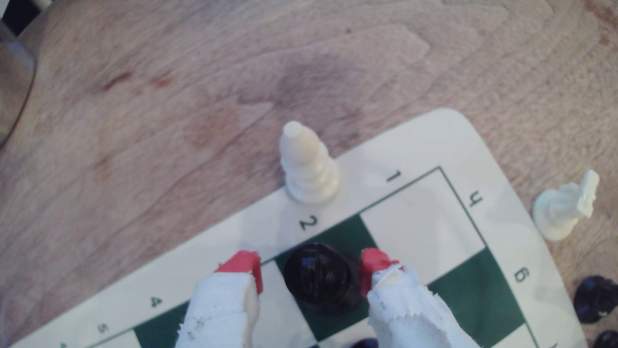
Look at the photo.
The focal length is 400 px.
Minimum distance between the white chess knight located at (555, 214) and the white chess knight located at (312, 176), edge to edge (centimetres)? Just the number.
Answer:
8.0
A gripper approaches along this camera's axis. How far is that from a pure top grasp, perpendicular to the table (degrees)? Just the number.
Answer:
21
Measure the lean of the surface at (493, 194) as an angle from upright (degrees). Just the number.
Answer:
90
